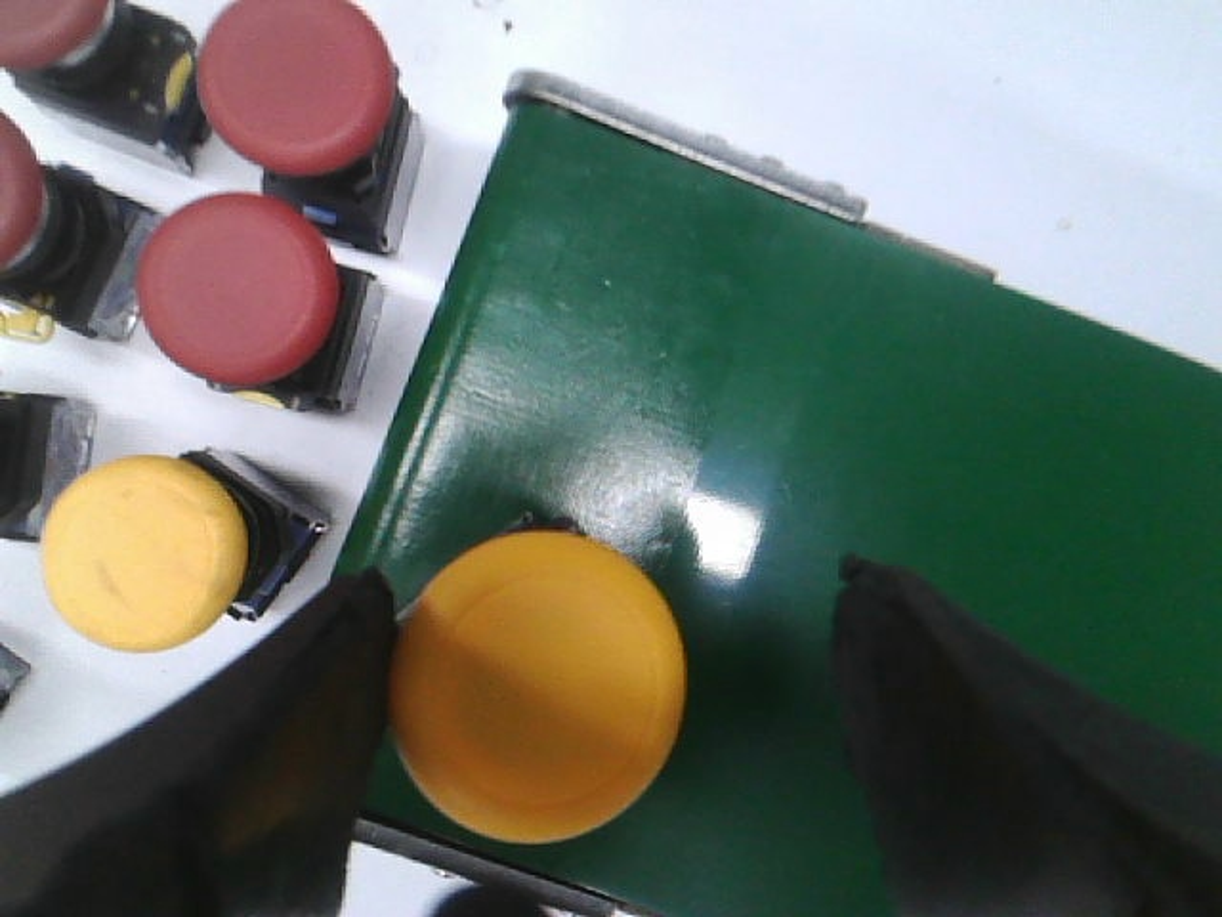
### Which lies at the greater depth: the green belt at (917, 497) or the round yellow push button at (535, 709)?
The green belt

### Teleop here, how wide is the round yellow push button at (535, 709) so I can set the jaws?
Approx. 4.0 cm

